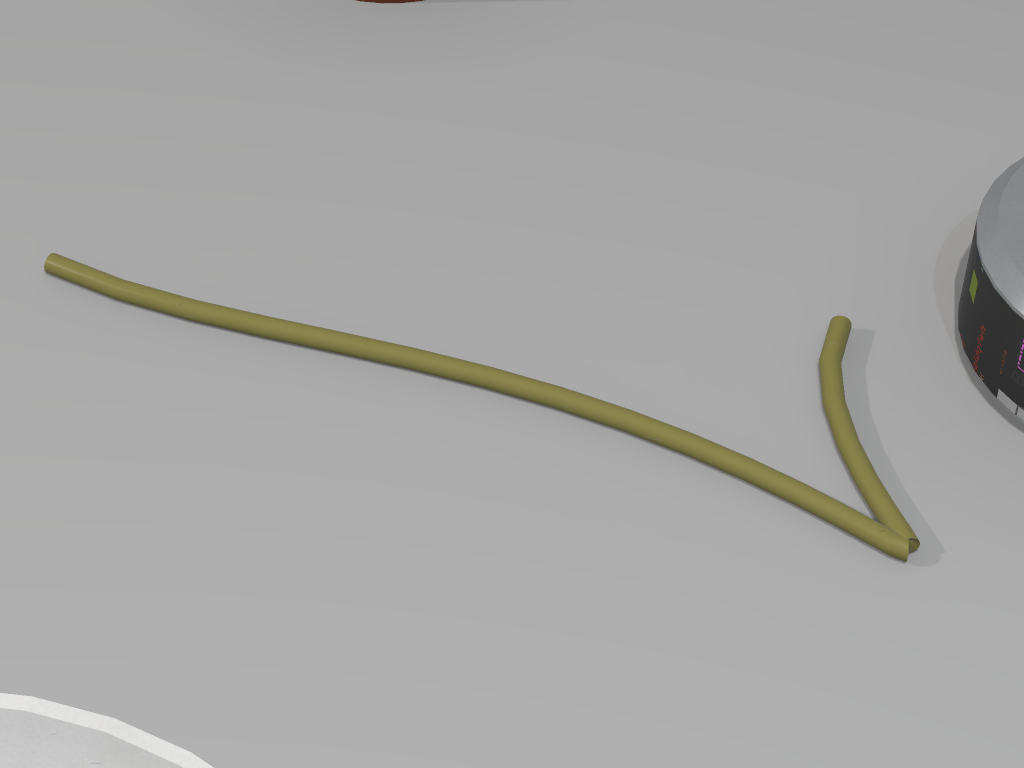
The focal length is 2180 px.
Query: Compute the norm of the vector from pixel (853, 465) to pixel (771, 485). Give it in millimetres.
Result: 19
Query: Can you tell how far pixel (771, 485) is from the camera in millimetres?
Result: 463
Query: I'd like the distance from the camera to pixel (64, 766). Give it in millimetres.
Result: 356
